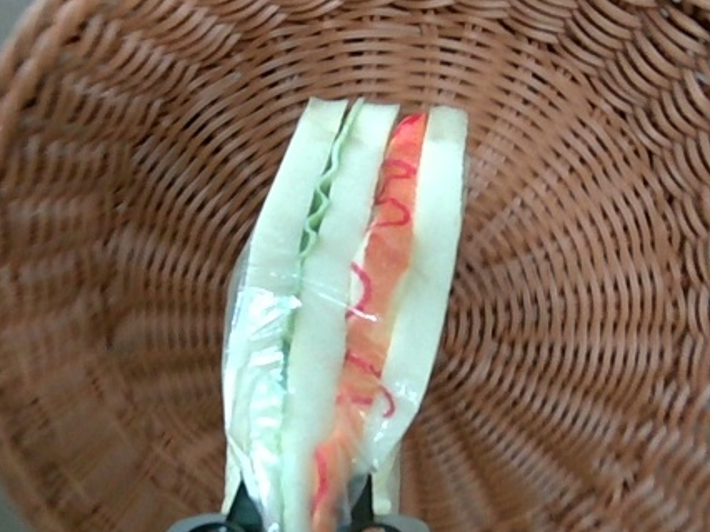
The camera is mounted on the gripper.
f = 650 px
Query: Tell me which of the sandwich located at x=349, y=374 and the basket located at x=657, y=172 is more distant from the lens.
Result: basket
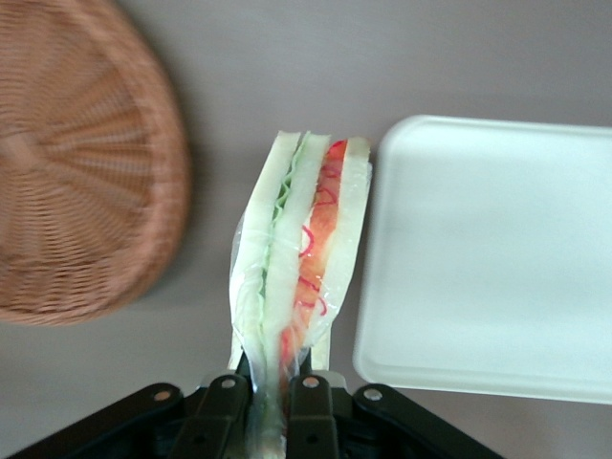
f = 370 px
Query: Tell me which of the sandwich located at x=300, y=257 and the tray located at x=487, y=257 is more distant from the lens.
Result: tray
